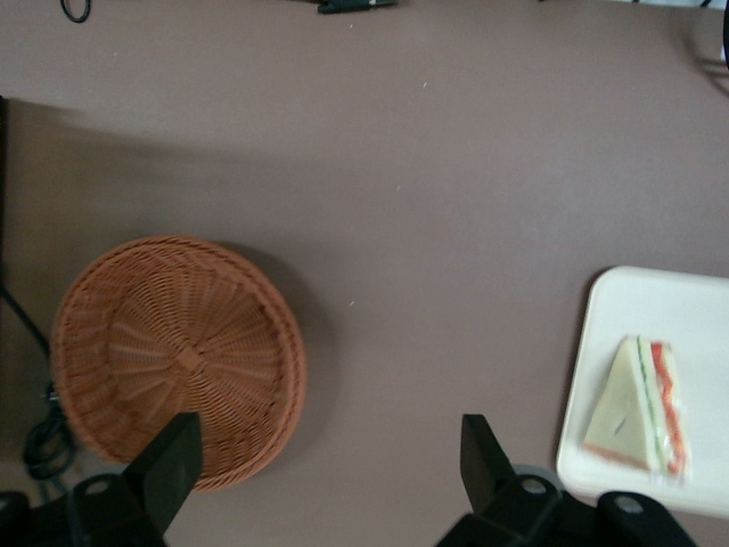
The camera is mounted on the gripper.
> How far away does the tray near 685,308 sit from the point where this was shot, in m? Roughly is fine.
0.48 m.
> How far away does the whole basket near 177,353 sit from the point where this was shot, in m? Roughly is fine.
0.52 m.
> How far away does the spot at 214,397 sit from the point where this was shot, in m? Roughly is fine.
0.52 m.
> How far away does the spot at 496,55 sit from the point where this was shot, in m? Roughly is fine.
0.47 m.
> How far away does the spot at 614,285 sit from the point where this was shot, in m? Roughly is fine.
0.48 m.
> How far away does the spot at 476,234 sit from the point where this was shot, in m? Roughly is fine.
0.49 m.
